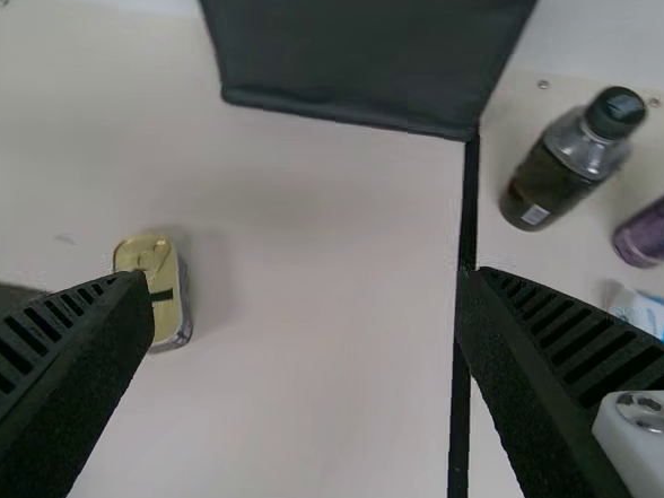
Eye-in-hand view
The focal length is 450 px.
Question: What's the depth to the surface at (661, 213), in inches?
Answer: 16.3 in

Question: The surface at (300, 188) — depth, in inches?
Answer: 19.2 in

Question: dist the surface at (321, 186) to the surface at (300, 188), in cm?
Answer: 2.2 cm

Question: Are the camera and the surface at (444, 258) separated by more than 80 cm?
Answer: no

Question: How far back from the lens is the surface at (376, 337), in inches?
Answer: 16.9 in

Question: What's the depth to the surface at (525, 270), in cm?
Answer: 46.5 cm

